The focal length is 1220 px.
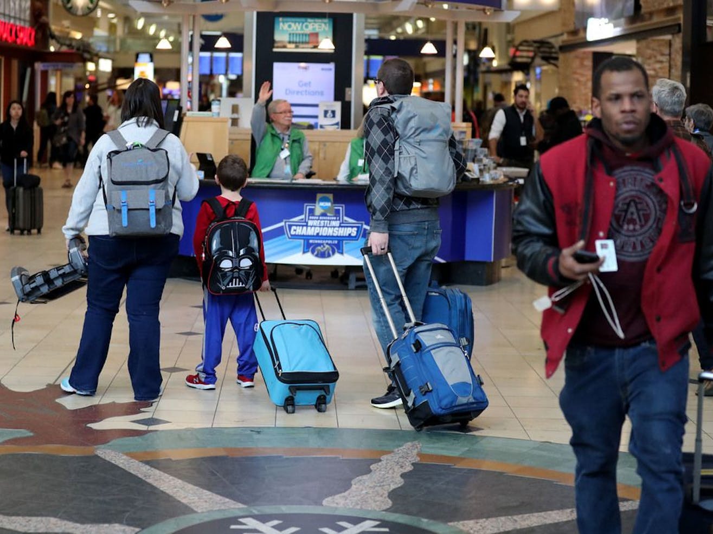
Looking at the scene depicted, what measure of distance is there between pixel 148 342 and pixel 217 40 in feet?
62.2

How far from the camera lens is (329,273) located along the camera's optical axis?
11.8 meters

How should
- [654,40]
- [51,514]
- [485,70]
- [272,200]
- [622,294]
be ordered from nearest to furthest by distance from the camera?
1. [622,294]
2. [51,514]
3. [272,200]
4. [654,40]
5. [485,70]

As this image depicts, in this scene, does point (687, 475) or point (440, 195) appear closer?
point (687, 475)

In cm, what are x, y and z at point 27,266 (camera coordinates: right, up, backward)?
(-312, 0, -1160)

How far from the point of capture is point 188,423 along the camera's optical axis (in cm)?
568

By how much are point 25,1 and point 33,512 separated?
1118 inches

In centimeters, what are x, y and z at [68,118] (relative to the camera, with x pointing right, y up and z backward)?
(-635, 327, -2699)

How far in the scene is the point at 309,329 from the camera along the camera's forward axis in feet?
20.4

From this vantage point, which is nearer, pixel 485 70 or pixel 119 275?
pixel 119 275

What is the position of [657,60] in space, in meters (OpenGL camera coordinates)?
(4.77, 3.28, -19.43)

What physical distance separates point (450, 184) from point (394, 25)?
123ft

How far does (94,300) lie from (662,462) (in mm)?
3569

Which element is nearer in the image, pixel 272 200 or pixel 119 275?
pixel 119 275

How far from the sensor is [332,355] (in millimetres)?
7554

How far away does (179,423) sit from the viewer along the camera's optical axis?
5680mm

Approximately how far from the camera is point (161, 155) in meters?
5.76

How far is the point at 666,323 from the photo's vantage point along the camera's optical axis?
318 centimetres

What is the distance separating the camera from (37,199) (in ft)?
47.7

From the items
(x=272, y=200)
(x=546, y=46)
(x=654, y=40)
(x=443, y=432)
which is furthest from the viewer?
(x=546, y=46)

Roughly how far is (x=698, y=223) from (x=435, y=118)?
2565 millimetres

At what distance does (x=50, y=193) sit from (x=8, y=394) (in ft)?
52.1

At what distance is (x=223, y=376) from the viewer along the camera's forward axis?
6.84 m
